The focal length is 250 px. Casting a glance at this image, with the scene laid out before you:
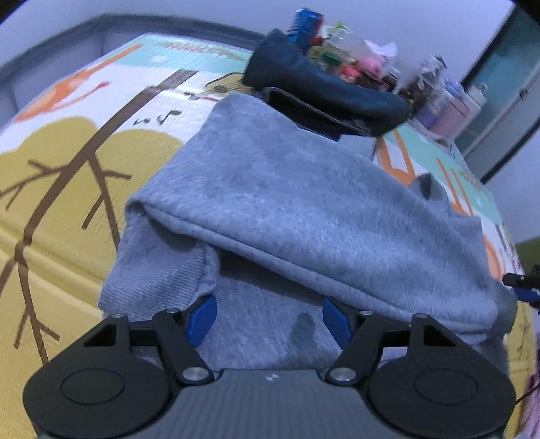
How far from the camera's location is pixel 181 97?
296 mm

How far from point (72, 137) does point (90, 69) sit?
0.835 feet

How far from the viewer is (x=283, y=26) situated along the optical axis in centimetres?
96.3

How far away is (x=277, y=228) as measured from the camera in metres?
0.168

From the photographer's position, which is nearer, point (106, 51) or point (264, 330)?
point (264, 330)

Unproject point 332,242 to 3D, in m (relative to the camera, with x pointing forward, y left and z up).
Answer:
(0.186, -0.046, -0.004)

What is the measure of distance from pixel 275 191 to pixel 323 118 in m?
0.197

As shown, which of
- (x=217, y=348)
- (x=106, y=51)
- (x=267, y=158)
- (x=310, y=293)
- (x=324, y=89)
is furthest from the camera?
(x=106, y=51)

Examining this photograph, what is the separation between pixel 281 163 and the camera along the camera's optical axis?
0.725 feet

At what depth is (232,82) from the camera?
37.9 cm

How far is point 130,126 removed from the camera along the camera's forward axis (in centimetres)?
24.1

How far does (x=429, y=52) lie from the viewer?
2.808 feet

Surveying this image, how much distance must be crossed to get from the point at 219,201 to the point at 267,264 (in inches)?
2.14

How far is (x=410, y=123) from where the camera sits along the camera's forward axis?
1.916ft

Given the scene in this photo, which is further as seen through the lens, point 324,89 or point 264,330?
point 324,89

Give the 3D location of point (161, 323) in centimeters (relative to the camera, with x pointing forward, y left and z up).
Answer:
(8.4, 4.1, -3.2)

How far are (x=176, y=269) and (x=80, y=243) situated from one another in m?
0.099
